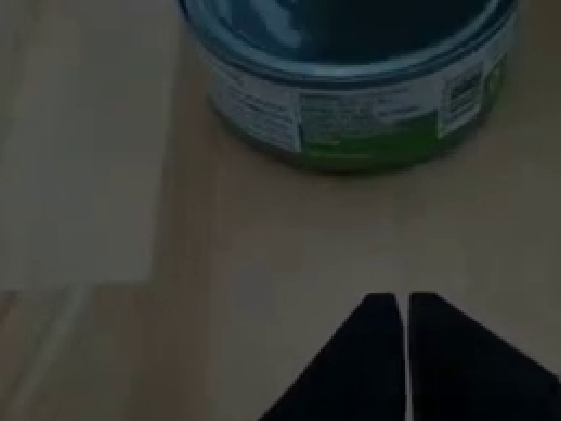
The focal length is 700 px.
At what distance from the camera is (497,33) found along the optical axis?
0.508 ft

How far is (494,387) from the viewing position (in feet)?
0.233

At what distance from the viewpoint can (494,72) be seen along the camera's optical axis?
16.6 cm

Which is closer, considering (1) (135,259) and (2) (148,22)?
(1) (135,259)

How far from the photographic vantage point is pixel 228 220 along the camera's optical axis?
170mm

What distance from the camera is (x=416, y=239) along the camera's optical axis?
15.9cm

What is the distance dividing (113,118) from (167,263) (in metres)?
0.051

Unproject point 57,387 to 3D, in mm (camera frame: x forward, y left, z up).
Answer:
(152, 46, -37)

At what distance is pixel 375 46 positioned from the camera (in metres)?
0.156

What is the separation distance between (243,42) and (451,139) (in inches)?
2.18

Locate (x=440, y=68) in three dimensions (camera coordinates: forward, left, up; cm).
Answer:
(15.2, -3.6, 3.1)

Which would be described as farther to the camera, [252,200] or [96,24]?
[96,24]

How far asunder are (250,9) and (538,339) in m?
0.098

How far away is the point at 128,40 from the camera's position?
21.1 centimetres

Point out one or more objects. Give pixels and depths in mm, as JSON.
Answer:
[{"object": "blue-silver lidded tin", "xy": [354, 11], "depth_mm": 162}]

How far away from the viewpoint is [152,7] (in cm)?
21.9

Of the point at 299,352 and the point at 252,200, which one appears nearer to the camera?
the point at 299,352

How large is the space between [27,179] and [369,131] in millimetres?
90
